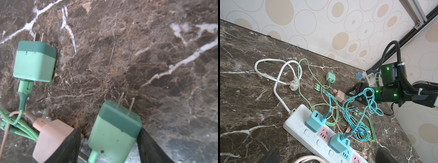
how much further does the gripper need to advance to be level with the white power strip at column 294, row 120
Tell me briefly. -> 15.9 centimeters or so.
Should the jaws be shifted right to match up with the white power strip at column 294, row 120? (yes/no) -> no
